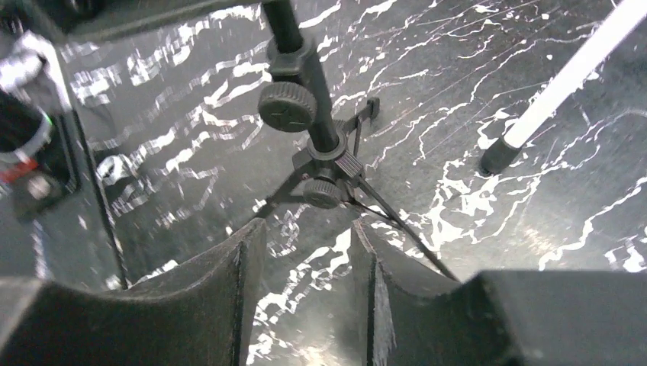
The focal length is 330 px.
Query: What is the distance that the fingertips are from the black mic tripod? In millimeters, please. Leave out the unit.
Result: 58
